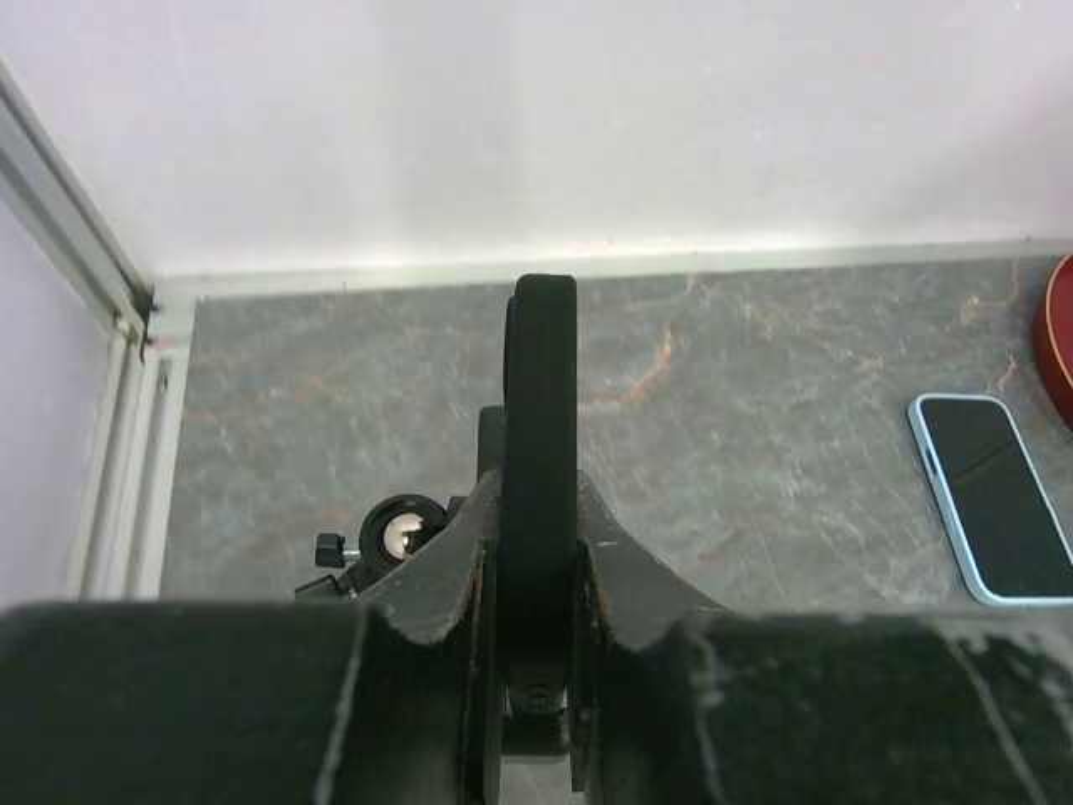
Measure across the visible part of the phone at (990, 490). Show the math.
Physical size ≈ 14.9 cm
Opposite edges: (957, 395), (1031, 604)
Apparent size = √((1031 − 957)² + (604 − 395)²) = 222 px
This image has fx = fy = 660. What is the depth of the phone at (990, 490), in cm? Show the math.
Distance from the camera = focal length × physical size ÷ apparent size = 660 × 14.9 ÷ 222 = 44.3 cm
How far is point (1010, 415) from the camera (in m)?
0.49
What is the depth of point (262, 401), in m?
0.43
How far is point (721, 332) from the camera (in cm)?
50.2
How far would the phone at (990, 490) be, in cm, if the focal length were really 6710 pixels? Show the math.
Distance from the camera = focal length × physical size ÷ apparent size = 6710 × 14.9 ÷ 222 = 450.4 cm
